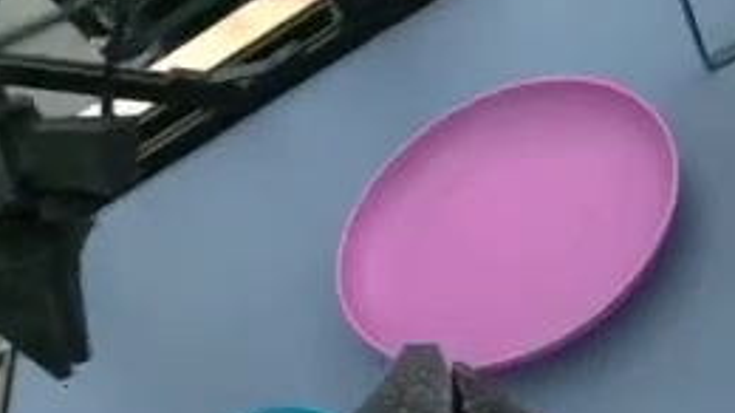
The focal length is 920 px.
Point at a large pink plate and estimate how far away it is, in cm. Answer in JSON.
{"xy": [513, 216], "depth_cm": 50.7}
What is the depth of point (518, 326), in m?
0.457
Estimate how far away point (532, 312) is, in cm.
45.7
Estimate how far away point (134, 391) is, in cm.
59.8
